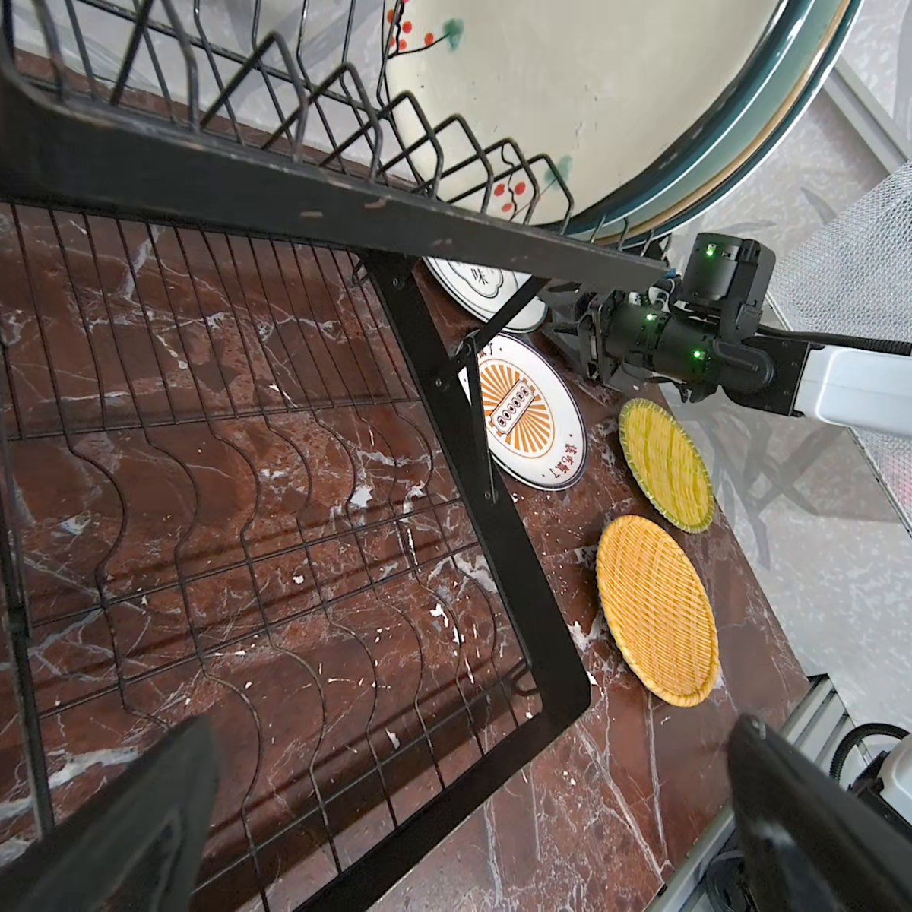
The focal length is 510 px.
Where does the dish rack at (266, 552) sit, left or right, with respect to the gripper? left
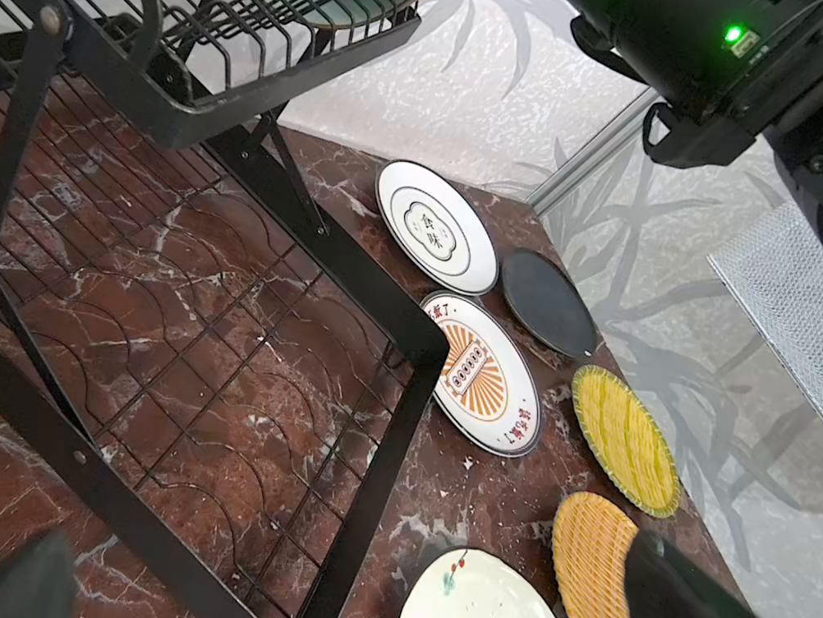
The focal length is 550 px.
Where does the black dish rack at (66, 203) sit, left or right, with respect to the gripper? left
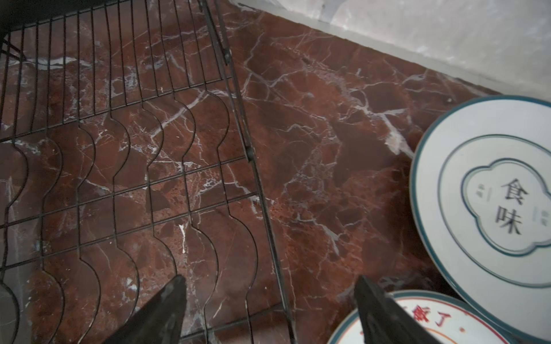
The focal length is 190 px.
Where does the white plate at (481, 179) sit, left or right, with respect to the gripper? right
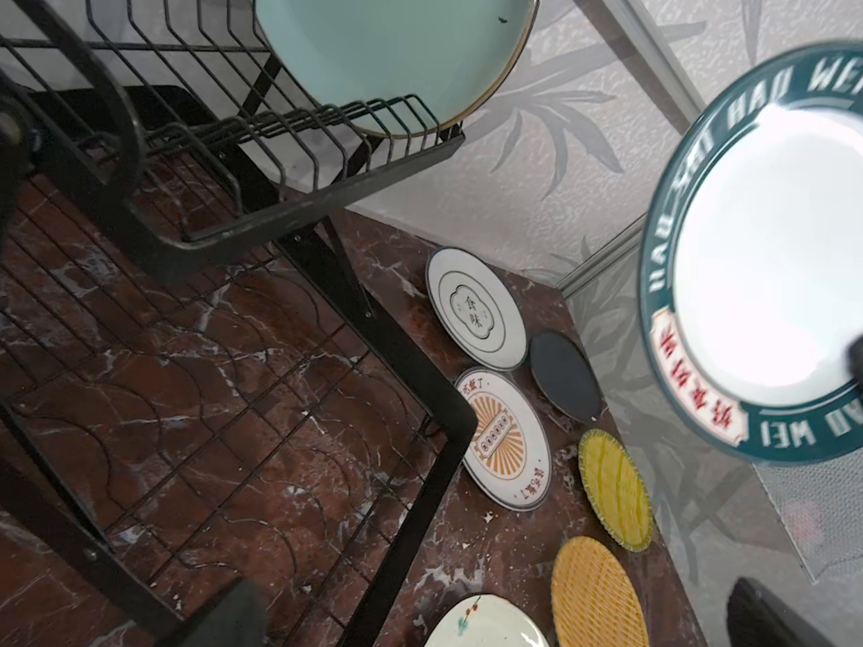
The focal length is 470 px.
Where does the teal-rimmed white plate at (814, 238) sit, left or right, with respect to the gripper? right
